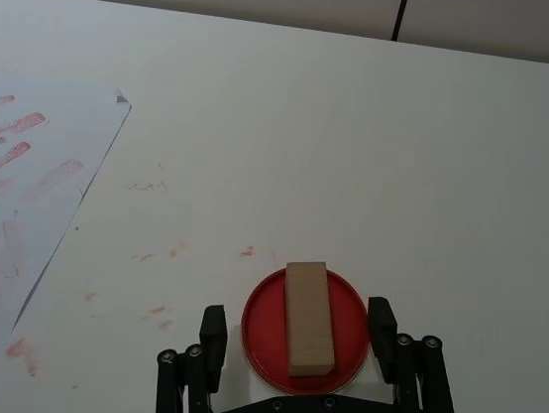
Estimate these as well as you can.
(1) How much greater is the camera distance to the white table @ <386, 144> than to the stamp @ <307, 318> in centimetres?
Solution: 9.9 centimetres
(2) Work out how far the surface at <126, 336> is from the camera's viewpoint. Answer in centimetres.
Solution: 20.0 centimetres
(3) What's the camera depth reading for the surface at <40, 137> in centimetres?
Solution: 27.9 centimetres
(4) dist the surface at <126, 336> to the stamp @ <307, 318> in centimetres?
Solution: 9.6 centimetres
(5) How far into the scene is the surface at <443, 163>, counting from the camera in centimetres?
Solution: 26.2 centimetres
(6) Depth comparison between the surface at <335, 68> and the surface at <265, 372>: which is farther?
Solution: the surface at <335, 68>
(7) How far is the surface at <32, 32> from where the picture was taken in centimetres?
Solution: 34.1 centimetres
